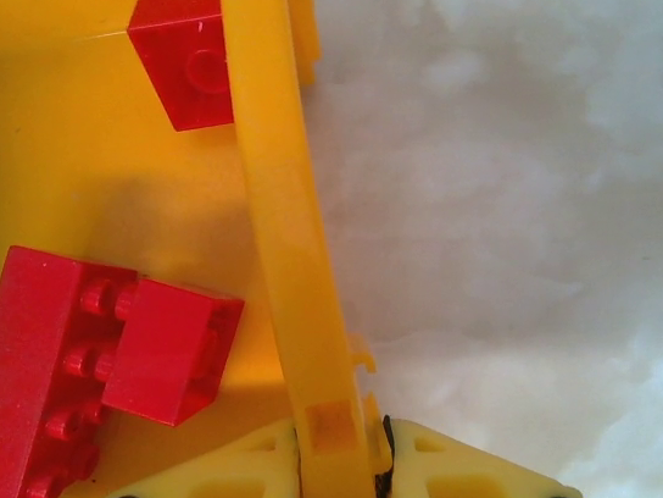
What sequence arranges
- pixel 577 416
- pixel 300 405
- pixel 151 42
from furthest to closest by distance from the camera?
pixel 577 416 → pixel 151 42 → pixel 300 405

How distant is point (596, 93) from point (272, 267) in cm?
13.1

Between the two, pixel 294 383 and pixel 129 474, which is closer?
pixel 294 383

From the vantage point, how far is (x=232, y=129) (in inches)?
5.76

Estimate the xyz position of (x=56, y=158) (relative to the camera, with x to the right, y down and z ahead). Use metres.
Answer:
(-0.084, -0.028, 0.148)

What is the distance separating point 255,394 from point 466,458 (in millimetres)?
79

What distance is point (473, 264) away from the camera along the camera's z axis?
144 millimetres

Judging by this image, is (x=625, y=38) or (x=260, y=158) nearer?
(x=260, y=158)

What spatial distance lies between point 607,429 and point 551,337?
31 millimetres

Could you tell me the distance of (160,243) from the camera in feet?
0.474

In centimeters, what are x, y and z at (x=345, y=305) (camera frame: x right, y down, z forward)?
(0.4, 1.7, 14.5)

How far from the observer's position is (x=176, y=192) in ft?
0.480

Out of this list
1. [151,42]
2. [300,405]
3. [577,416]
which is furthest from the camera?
[577,416]

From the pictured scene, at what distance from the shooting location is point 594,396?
137 mm

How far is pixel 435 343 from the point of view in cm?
14.2

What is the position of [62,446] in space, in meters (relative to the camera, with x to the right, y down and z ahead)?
(-0.067, 0.049, 0.119)

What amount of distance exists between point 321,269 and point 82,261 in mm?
75

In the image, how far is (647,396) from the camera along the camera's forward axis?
0.136 m

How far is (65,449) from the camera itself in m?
0.119

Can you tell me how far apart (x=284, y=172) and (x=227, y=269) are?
0.081 meters

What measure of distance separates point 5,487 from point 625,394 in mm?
164

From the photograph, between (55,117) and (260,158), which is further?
(55,117)

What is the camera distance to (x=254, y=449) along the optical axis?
7.7 cm
